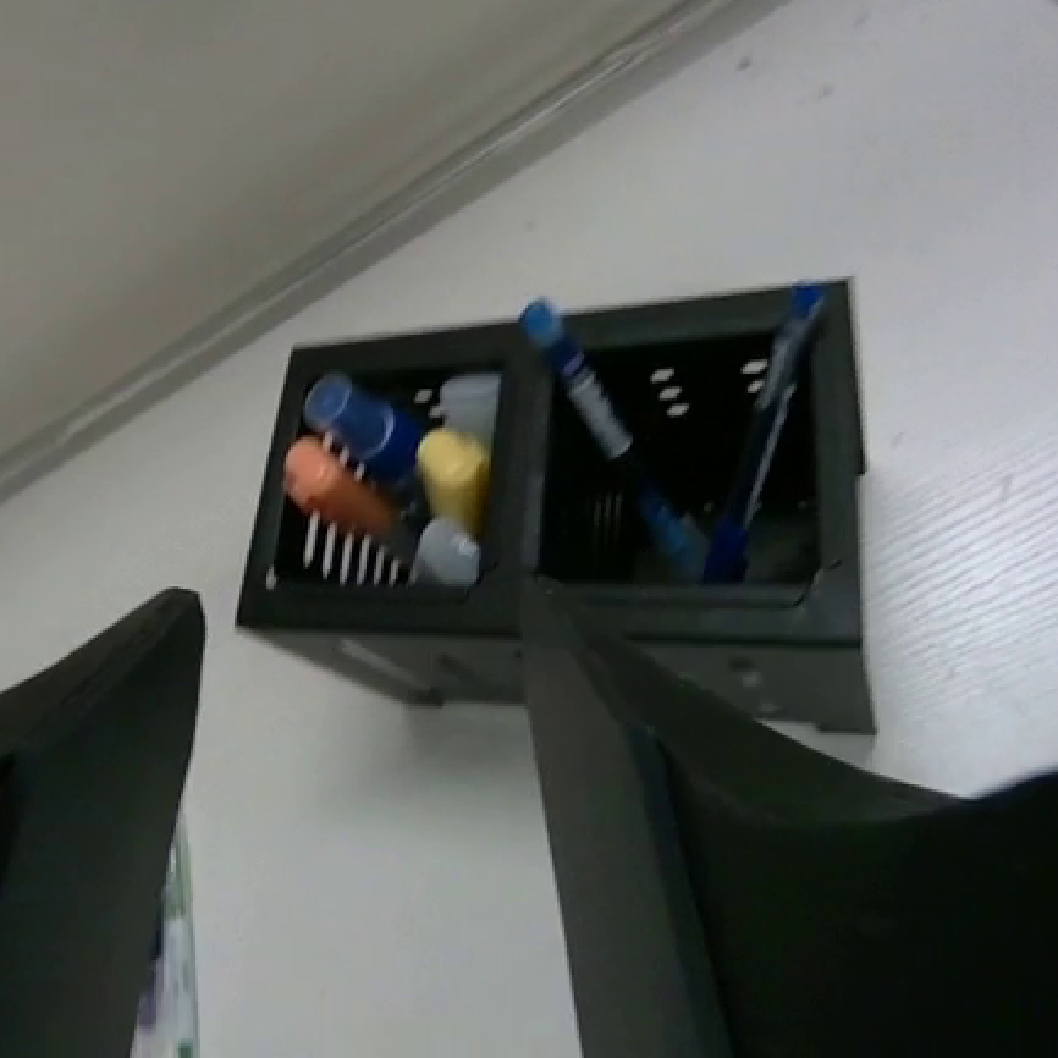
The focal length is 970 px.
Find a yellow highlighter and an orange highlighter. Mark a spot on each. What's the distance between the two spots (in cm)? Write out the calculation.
Yellow highlighter: pixel (453, 460), depth ≈ 29.5 cm
Orange highlighter: pixel (318, 482), depth ≈ 30.9 cm
Gap in the image plane ≈ 4.3 cm
Depth gap = 30.9 - 29.5 = 1.4 cm
Straight-line distance = √(gap in the image plane² + depth gap²) = √(4.3² + 1.4²) = 4.5 cm
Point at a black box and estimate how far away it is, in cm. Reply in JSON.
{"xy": [773, 643], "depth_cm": 24.1}
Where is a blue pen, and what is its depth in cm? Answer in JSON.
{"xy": [790, 348], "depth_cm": 26.6}
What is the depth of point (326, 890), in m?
0.41
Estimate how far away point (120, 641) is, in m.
0.12
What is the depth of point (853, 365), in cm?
26.1
